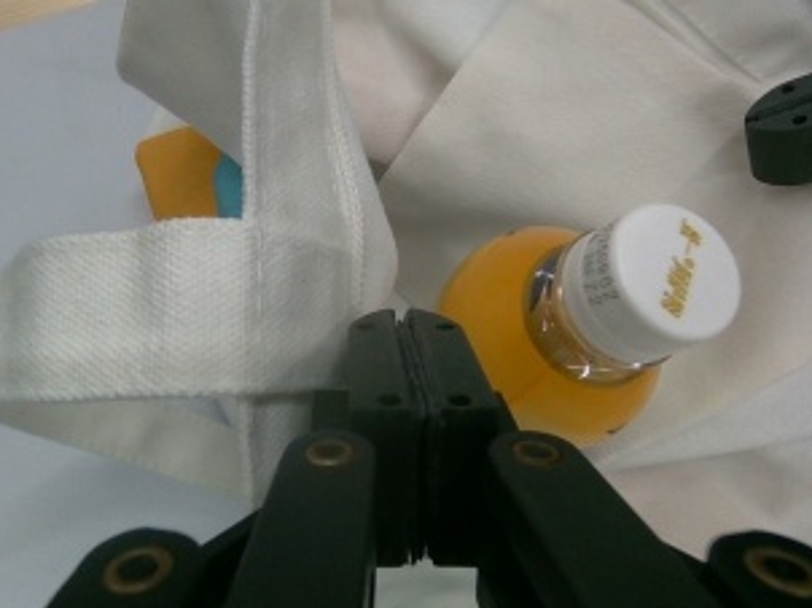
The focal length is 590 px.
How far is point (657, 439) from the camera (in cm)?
19.6
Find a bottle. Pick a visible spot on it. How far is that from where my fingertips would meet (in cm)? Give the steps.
Where the fingertips would meet: pixel (394, 361), depth ≈ 11.4 cm
Bottle: pixel (576, 305), depth ≈ 12.2 cm
Ahead = object depth - fingertip depth = 12.2 - 11.4 = 0.8 cm
Right of the fingertips ≈ 3.9 cm
Down from the fingertips ≈ -1.1 cm
Straight-line distance = sqrt(ahead^2 + right^2 + down^2) = sqrt(0.8^2 + 3.9^2 + (-1.1)^2) = 4.1 cm
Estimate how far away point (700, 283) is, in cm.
11.4
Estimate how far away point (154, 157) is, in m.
0.236
